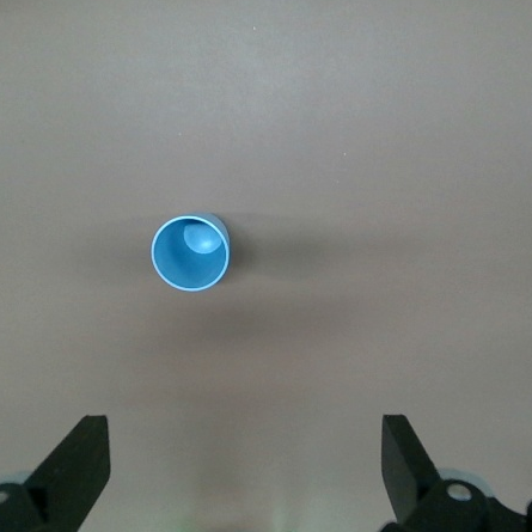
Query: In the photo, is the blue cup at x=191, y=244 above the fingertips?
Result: Yes.
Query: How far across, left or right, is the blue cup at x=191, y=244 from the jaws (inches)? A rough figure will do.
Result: 4 in left to line up with the blue cup at x=191, y=244.
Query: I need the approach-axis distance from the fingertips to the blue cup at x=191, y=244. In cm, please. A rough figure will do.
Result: It's 41 cm.
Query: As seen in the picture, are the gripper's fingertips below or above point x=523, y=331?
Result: In the picture, the gripper's fingertips are below point x=523, y=331.
